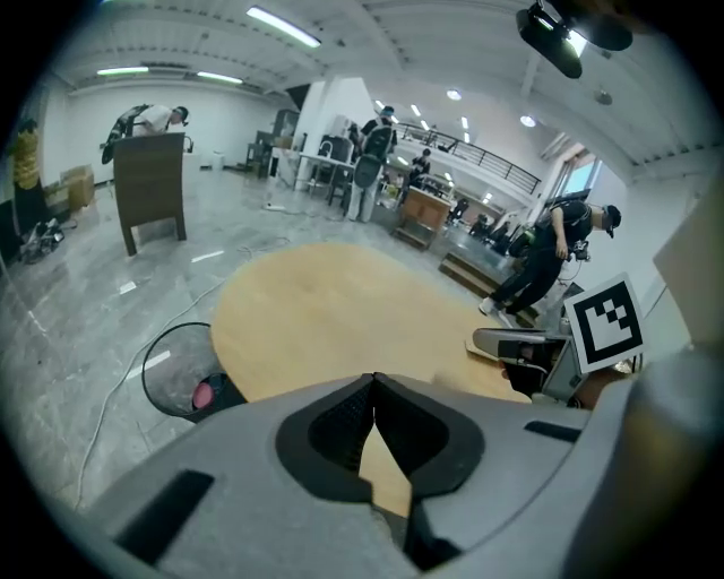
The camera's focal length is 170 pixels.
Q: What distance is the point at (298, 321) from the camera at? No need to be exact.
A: Approximately 24 centimetres.
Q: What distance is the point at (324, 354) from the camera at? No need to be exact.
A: Approximately 21 centimetres.
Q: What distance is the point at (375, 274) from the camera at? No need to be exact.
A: Approximately 42 centimetres.
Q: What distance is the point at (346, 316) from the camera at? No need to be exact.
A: Approximately 28 centimetres.
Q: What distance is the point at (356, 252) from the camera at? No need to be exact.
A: Approximately 48 centimetres.
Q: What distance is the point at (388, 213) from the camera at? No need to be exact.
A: Approximately 276 centimetres.
